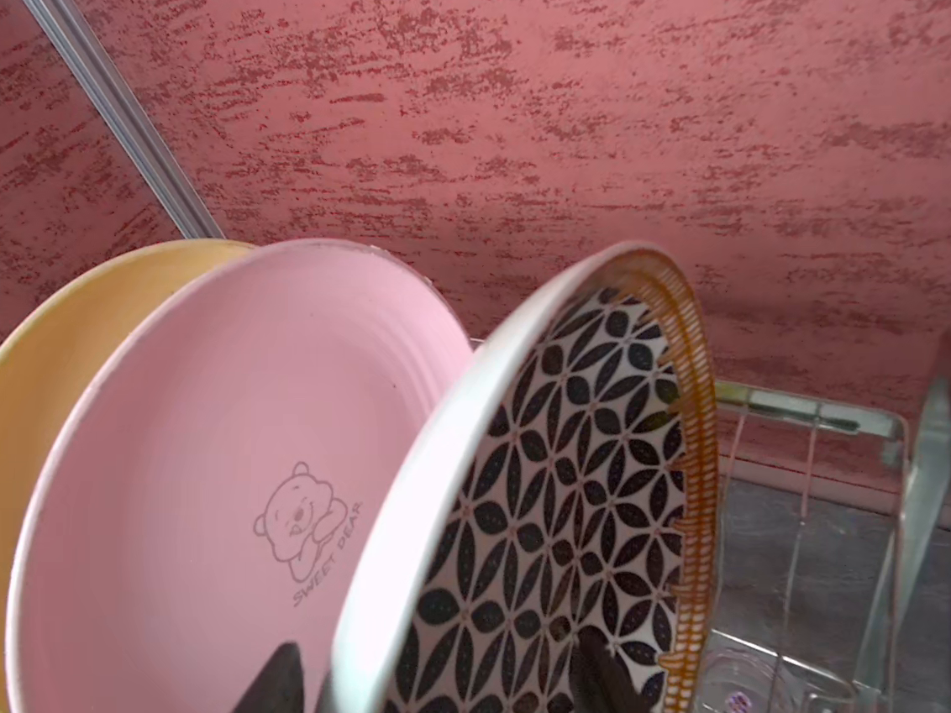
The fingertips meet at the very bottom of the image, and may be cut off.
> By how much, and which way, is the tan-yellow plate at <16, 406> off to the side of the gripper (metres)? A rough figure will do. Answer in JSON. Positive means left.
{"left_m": 0.13}
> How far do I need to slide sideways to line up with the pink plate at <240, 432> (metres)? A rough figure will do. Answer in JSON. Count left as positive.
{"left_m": 0.06}
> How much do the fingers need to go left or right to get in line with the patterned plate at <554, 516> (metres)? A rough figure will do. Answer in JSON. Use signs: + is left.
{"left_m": -0.04}
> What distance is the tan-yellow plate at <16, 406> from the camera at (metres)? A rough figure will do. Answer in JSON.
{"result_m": 0.18}
